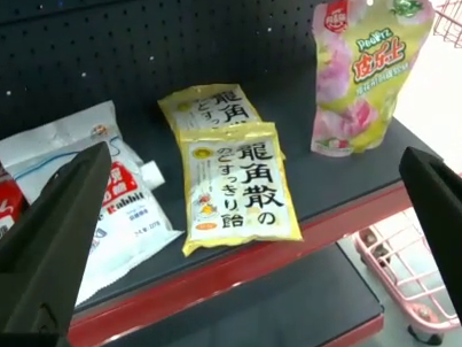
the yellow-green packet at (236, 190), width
Around 12.4 cm across.
